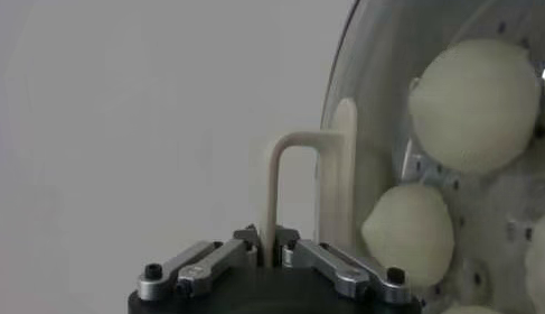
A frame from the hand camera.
The picture puts the cream handle at (297,183) at a depth of 53.4 cm.
Measured from the camera, the spot at (44,149) is 49.0 cm away.
Measured point to point, the spot at (144,206) and the cream handle at (297,183) are 21.7 cm apart.
The distance between the camera and the spot at (189,139) comes out to 51.5 cm.
